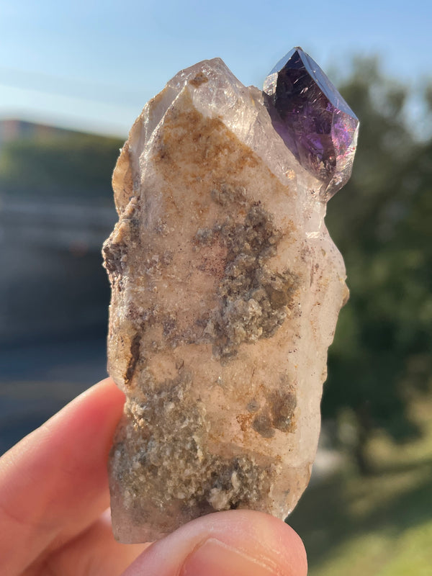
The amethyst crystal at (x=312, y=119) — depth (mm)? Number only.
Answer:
117
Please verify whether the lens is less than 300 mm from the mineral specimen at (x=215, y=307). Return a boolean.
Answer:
true
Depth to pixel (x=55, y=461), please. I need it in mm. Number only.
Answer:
146
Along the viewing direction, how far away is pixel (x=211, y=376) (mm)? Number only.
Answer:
115
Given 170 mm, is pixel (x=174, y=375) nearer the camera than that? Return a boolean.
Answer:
true
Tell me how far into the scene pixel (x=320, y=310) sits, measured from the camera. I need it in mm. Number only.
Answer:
121
